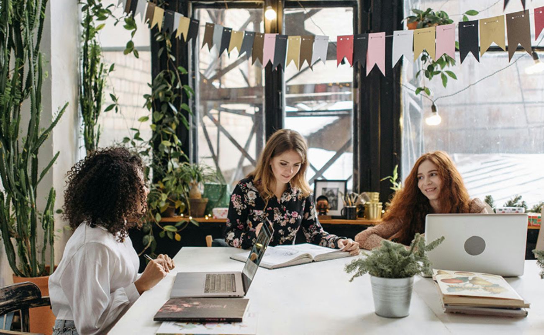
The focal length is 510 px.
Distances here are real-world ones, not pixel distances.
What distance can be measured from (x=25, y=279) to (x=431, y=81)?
2.85 metres

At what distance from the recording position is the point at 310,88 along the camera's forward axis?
12.1 feet

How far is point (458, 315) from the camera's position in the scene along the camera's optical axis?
139cm

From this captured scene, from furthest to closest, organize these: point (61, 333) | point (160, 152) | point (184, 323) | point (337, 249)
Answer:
point (160, 152), point (337, 249), point (61, 333), point (184, 323)

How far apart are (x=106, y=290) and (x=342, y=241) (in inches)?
42.9

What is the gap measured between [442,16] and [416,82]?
512 millimetres

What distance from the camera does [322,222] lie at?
11.0 feet

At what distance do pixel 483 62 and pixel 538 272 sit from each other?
6.73 feet

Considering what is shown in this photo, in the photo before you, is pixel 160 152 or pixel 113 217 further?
pixel 160 152

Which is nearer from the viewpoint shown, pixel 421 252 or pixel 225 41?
pixel 421 252

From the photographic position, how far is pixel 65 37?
3.15 m

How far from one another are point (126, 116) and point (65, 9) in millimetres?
861

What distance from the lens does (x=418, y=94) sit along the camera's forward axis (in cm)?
359

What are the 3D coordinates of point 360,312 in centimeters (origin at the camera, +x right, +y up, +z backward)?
(25, -41, -143)

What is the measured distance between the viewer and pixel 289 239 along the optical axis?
260 cm

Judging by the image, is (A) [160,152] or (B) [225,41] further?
(A) [160,152]

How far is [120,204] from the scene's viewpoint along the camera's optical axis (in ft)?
5.55

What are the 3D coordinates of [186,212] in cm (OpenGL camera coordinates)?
(-61, -32, -362)

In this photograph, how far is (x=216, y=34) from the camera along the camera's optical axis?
293 centimetres

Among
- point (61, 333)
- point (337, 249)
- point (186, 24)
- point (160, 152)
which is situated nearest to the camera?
point (61, 333)

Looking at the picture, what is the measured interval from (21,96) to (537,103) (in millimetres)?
3244

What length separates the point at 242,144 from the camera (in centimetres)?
377

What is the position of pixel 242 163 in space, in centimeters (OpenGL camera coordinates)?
(-22, 3, -378)
